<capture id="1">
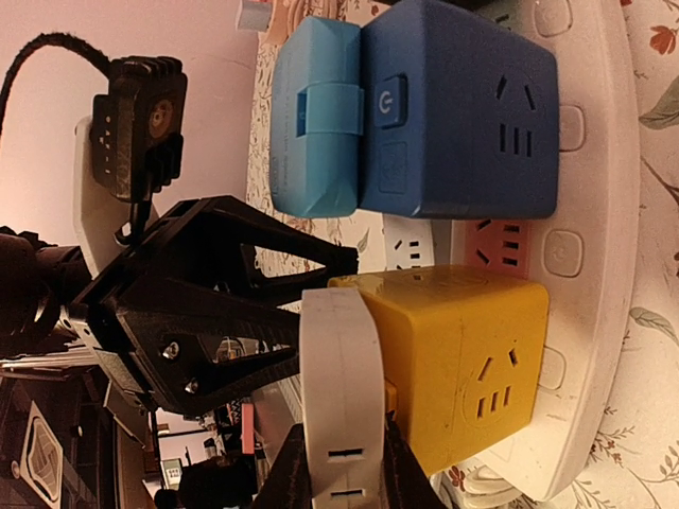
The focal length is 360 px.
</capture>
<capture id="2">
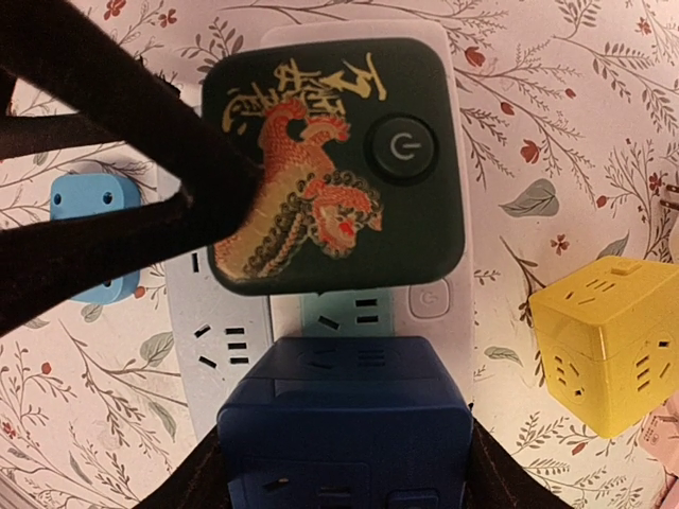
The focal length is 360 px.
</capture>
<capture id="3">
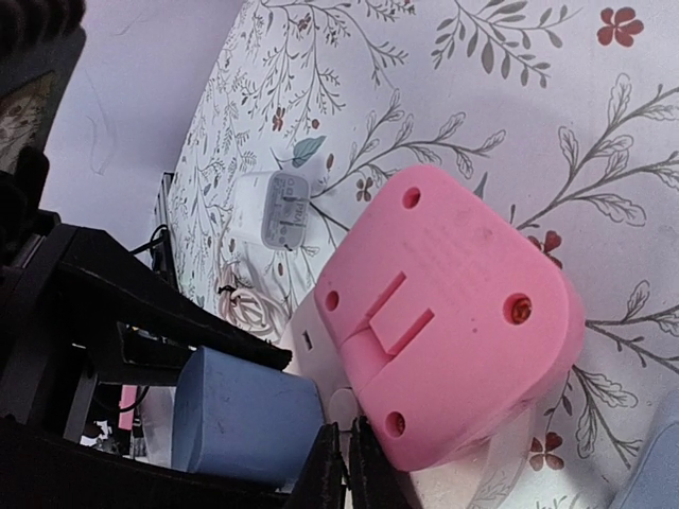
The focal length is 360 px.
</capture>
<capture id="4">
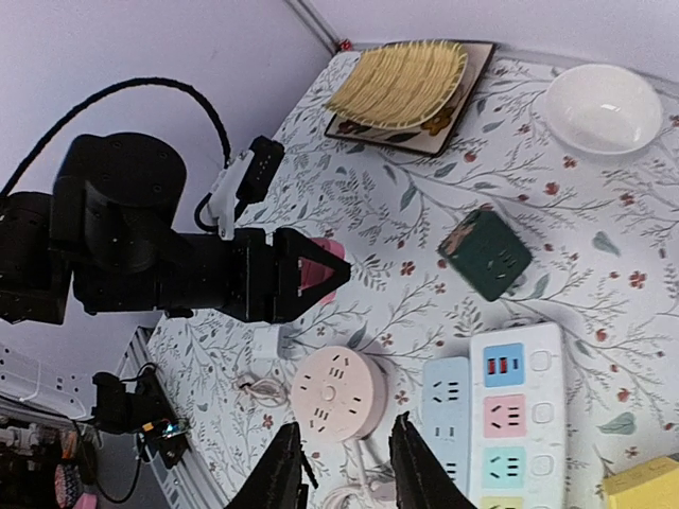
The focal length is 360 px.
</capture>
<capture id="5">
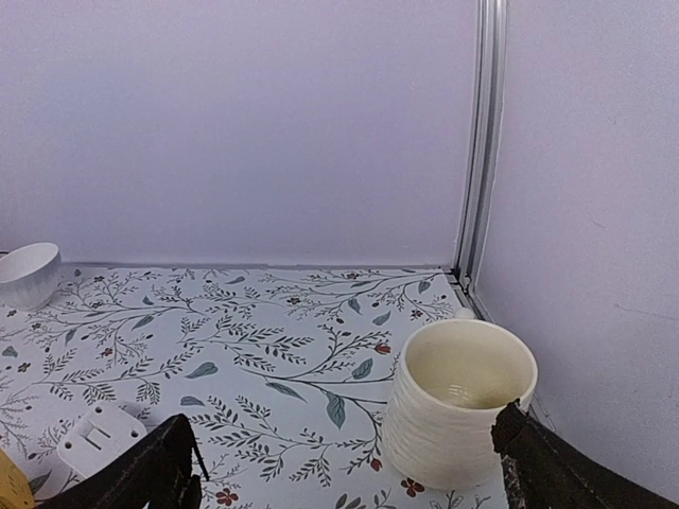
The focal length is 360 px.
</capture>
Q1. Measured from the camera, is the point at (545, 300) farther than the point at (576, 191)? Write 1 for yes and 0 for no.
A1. 1

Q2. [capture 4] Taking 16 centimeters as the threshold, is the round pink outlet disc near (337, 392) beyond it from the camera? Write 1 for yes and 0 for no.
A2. 1

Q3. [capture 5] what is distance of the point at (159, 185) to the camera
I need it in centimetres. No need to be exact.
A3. 46

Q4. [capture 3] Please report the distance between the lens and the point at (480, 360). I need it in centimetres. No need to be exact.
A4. 6

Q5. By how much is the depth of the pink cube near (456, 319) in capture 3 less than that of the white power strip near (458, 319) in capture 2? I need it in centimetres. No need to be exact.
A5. 6

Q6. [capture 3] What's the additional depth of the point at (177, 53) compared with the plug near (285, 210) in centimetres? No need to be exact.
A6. 22

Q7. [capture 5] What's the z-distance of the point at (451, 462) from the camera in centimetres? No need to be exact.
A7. 19

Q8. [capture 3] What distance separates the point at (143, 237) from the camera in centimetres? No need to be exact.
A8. 61

